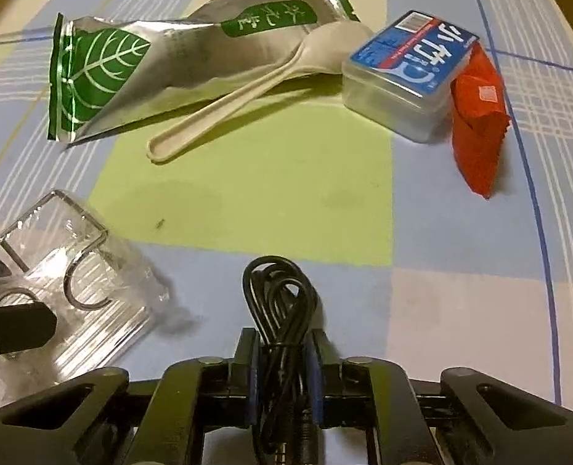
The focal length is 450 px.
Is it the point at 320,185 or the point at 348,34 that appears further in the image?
the point at 348,34

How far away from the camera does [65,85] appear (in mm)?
232

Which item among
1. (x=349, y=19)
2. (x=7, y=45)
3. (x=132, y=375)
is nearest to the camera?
(x=132, y=375)

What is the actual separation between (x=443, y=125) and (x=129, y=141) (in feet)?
0.56

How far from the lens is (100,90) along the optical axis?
9.08 inches

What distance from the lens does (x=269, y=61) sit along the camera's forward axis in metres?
0.24

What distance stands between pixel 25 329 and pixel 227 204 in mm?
107

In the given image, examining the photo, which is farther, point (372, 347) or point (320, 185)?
point (320, 185)

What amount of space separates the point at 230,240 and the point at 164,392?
0.417 feet

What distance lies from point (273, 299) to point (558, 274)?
0.443 ft

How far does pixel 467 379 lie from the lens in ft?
0.28

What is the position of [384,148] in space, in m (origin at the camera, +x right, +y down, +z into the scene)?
(0.051, -0.044, 0.232)

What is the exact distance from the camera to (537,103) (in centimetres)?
25.2

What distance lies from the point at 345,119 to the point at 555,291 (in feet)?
0.46

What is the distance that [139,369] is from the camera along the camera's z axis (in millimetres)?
171

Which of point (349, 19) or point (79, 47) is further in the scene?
point (349, 19)

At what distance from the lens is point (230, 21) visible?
0.752 ft

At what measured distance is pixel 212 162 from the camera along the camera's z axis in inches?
9.00

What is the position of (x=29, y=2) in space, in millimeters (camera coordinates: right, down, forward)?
(-240, -215, 342)

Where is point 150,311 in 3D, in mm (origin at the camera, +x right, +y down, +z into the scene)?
(-56, 33, 183)

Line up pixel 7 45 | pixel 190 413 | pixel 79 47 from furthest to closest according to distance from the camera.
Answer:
1. pixel 7 45
2. pixel 79 47
3. pixel 190 413

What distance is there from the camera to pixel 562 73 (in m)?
0.27
